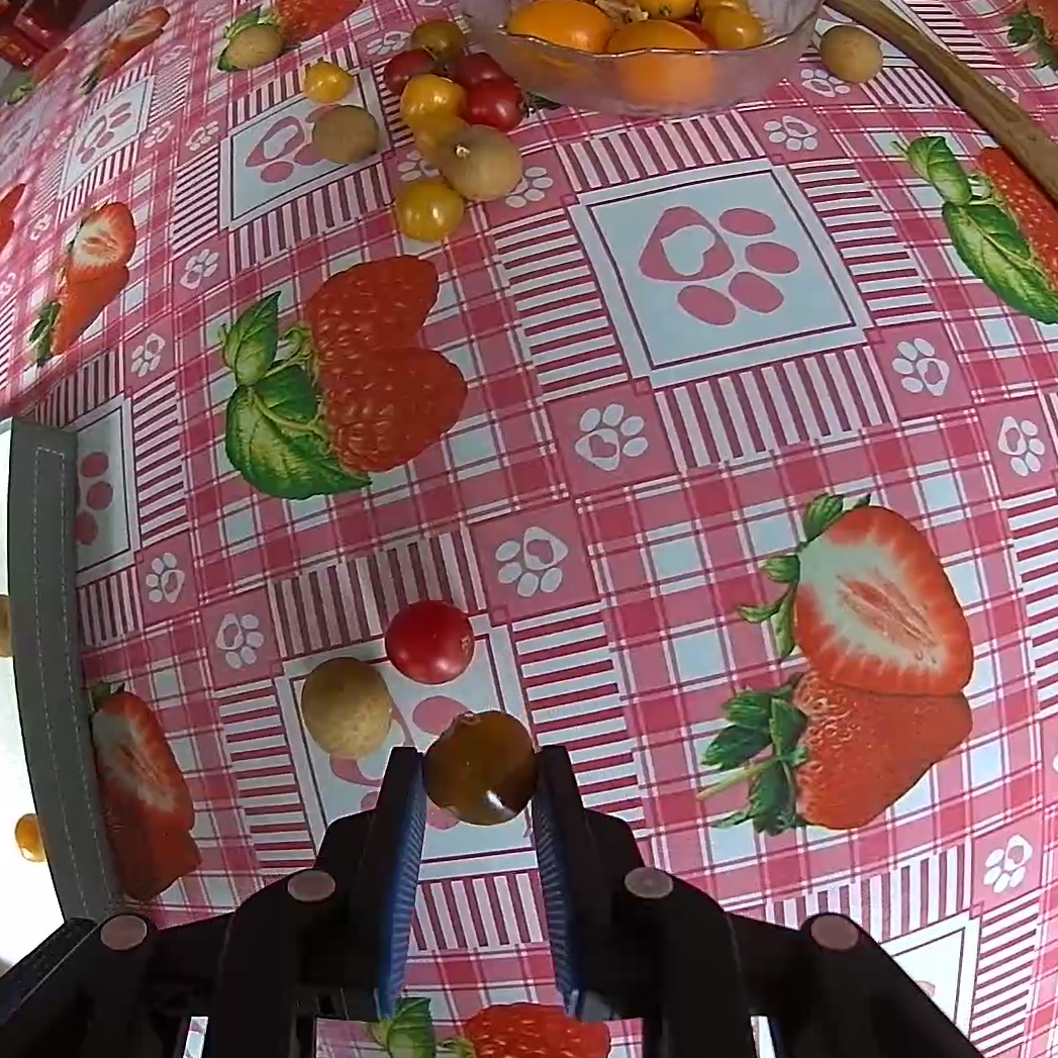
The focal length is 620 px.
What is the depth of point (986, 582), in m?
0.129
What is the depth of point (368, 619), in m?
0.178
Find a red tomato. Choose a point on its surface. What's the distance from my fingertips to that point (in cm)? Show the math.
Where the fingertips would meet: pixel (480, 781), depth ≈ 12.9 cm
Red tomato: pixel (430, 641), depth ≈ 15.5 cm
Forward = object depth - fingertip depth = 15.5 - 12.9 = 2.6 cm
Right of the fingertips ≈ -1.2 cm
Down from the fingertips ≈ -2.9 cm
Straight-line distance = √(forward² + right² + down²) = √(2.6² + (-1.2)² + (-2.9)²) = 4.1 cm
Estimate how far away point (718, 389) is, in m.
0.152
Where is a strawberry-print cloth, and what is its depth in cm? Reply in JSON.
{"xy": [723, 265], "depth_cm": 15.1}
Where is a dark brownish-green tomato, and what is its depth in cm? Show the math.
Pixel: (480, 766)
Edge pixels: (479, 713), (479, 826)
Apparent size = 826 - 713 = 113 px
True size ≈ 2.2 cm
Distance from the camera = focal length × true size / apparent size = 620 × 2.2 / 113 = 12.1 cm
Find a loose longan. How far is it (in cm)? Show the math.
Pixel: (347, 706)
Edge pixels: (323, 661), (369, 753)
Apparent size = √((369 - 323)² + (753 - 661)²) = 103 px
True size ≈ 2.7 cm
Distance from the camera = focal length × true size / apparent size = 620 × 2.7 / 103 = 16.3 cm
